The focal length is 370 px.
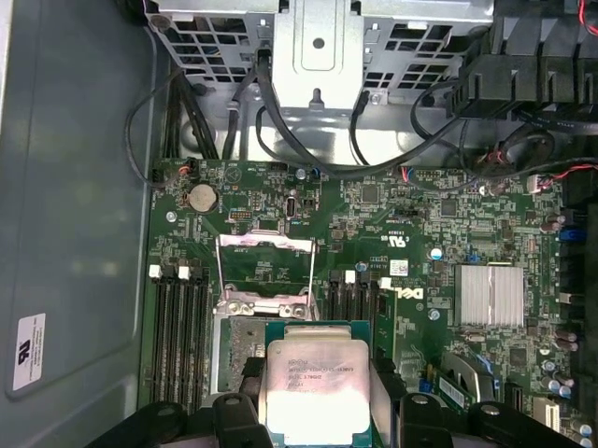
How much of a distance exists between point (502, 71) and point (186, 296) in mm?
243

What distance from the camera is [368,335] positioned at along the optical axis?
0.16 m

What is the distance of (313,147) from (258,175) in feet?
0.16

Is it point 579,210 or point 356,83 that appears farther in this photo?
point 579,210

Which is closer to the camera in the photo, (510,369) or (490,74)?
(490,74)

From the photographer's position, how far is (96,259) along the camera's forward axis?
21.0 centimetres

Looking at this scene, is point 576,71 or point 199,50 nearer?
point 576,71

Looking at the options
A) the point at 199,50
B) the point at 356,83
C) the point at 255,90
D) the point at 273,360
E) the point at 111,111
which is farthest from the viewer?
the point at 255,90

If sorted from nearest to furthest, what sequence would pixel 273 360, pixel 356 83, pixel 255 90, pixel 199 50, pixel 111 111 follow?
pixel 273 360
pixel 356 83
pixel 111 111
pixel 199 50
pixel 255 90

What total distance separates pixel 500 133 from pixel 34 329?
0.30m

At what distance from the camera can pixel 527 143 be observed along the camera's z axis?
0.920 feet

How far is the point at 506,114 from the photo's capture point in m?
0.22

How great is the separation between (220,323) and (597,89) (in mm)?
272

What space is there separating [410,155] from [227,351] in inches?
7.51

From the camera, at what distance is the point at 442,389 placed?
23.0cm

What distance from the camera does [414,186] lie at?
27.3cm

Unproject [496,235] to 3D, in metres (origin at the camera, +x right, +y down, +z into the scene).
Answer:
(0.146, 0.005, 0.270)

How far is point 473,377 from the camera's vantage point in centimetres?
20.1

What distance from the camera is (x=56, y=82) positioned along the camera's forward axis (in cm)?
16.4

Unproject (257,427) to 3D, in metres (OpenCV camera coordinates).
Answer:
(-0.010, 0.052, 0.095)

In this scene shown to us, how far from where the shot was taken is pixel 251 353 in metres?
0.26

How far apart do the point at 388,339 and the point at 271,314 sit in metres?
0.09

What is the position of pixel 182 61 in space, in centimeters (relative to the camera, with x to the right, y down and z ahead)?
(-8.0, -11.7, 25.7)
